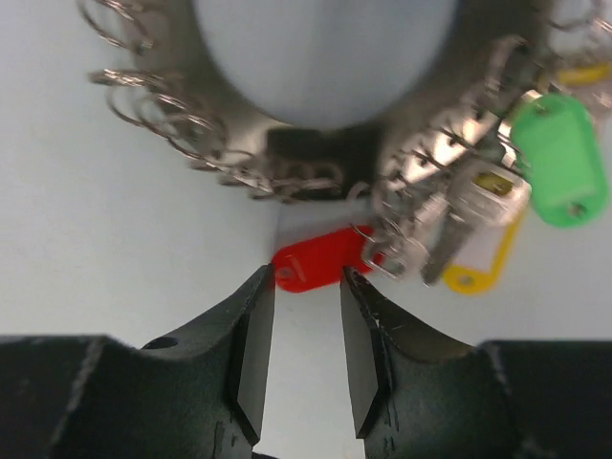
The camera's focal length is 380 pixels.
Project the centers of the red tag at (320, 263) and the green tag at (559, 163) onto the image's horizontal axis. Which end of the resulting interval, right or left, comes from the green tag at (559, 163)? Right
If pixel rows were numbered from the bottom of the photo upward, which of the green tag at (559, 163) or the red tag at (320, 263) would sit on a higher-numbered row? The green tag
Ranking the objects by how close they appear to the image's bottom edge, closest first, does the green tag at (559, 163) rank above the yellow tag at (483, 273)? No
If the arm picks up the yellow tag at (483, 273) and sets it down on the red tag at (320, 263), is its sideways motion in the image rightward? No
